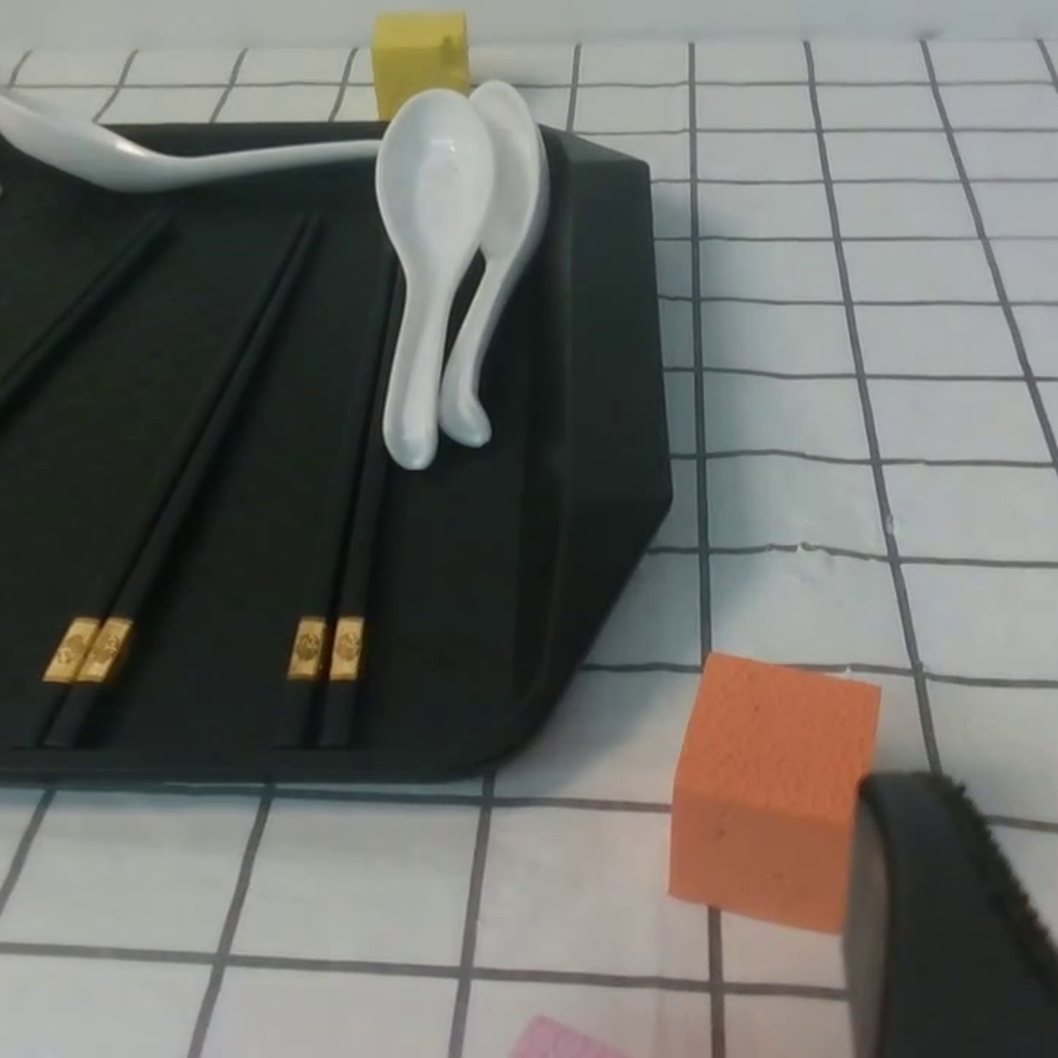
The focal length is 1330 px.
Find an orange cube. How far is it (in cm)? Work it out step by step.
Location: (782, 725)
Endpoints: (745, 914), (794, 671)
Apparent size = √((794 - 745)² + (914 - 671)²) = 248 px
True size ≈ 5.0 cm
Depth = focal length × true size / apparent size = 1330 × 5.0 / 248 = 26.8 cm
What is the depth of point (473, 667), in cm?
32.4
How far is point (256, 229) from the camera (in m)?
0.50
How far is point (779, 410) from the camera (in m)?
0.40
